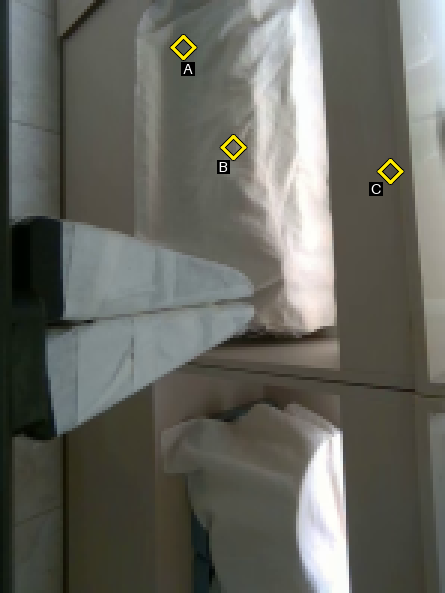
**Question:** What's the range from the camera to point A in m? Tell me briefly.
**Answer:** Somewhere near 0.799 metres.

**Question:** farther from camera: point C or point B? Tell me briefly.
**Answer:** Farther: point B

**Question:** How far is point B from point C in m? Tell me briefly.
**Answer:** Straight line: 0.375 metres.

